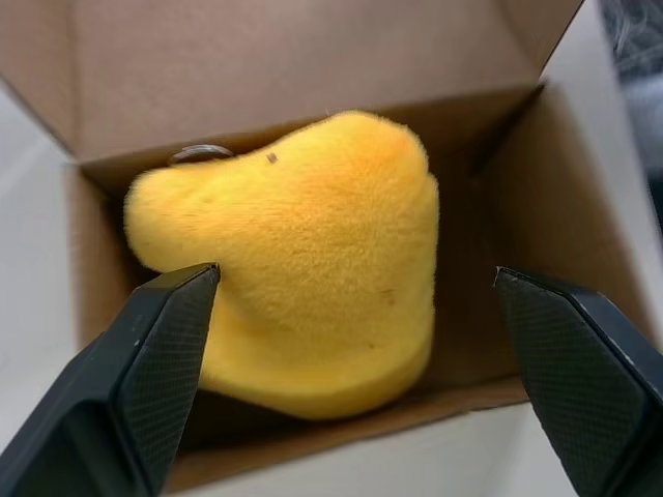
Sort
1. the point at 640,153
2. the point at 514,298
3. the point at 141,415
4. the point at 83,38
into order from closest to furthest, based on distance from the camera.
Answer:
the point at 141,415, the point at 514,298, the point at 83,38, the point at 640,153

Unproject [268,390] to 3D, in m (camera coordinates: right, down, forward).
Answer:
(-0.017, 0.039, 0.113)

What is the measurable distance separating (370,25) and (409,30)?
1.3 centimetres

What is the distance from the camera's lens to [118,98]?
4.89 inches

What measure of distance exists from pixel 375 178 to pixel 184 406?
6.4cm

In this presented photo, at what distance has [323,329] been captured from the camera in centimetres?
10.5

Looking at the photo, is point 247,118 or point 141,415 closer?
point 141,415

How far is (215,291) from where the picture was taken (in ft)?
0.323

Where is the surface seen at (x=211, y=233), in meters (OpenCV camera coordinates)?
(-0.028, -0.004, 0.098)

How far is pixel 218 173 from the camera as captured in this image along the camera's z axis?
4.15 inches

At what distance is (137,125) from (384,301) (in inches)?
3.53

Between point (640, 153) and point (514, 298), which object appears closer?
point (514, 298)

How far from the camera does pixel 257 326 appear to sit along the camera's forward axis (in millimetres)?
106

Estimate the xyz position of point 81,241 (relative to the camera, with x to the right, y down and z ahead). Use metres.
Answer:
(-0.071, -0.002, 0.116)

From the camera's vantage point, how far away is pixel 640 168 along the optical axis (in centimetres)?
18.7

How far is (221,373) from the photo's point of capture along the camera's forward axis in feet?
0.356

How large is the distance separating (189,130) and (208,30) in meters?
0.038

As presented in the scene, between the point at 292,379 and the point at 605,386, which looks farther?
the point at 292,379

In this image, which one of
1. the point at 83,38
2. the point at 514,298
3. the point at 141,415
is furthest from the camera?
the point at 83,38

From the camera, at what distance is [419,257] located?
0.107m

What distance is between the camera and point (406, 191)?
101 mm

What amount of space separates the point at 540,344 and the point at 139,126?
0.121 m

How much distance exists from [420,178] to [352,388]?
6.0cm
